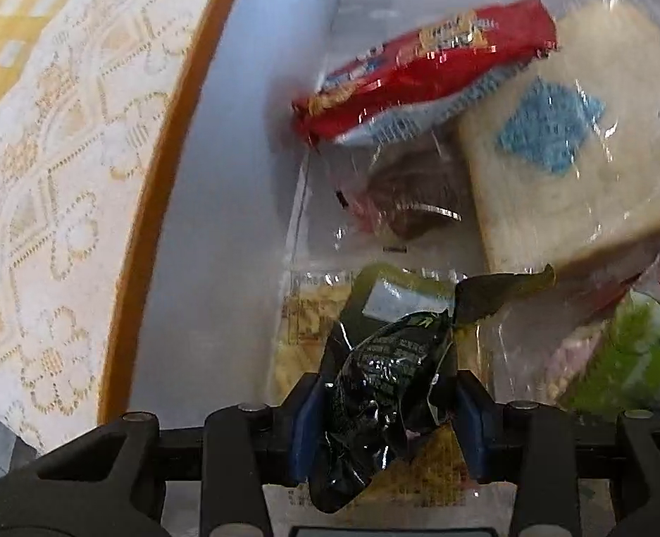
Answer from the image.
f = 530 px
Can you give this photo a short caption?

Gripper above assorted packaged snacks

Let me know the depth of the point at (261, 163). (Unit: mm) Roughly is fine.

207 mm

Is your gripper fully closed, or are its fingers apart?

Open, with fingers apart

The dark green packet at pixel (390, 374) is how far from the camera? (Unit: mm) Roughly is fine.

135 mm

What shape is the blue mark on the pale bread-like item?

Roughly a diamond

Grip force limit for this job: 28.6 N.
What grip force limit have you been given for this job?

The grip force limit is 28.6 N.

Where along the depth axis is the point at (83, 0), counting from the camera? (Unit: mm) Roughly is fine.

361 mm

